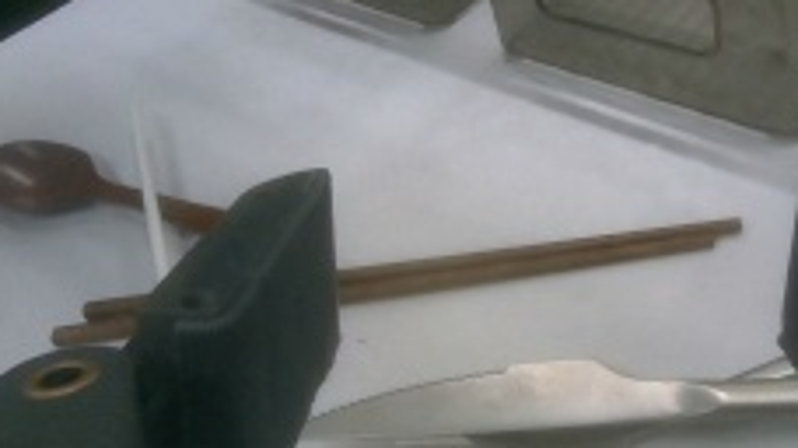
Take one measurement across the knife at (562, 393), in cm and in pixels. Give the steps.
True size ~ 1.8 cm
Endpoints: (561, 361), (565, 427)
Apparent size = sqrt((565 - 561)**2 + (427 - 361)**2) = 66 px
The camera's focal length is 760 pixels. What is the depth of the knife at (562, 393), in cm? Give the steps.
Distance from the camera = focal length * true size / apparent size = 760 * 1.8 / 66 = 20.7 cm
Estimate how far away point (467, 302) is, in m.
0.266
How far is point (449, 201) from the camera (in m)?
0.303
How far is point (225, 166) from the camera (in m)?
0.352
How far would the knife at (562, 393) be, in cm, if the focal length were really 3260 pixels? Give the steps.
Distance from the camera = focal length * true size / apparent size = 3260 * 1.8 / 66 = 88.9 cm
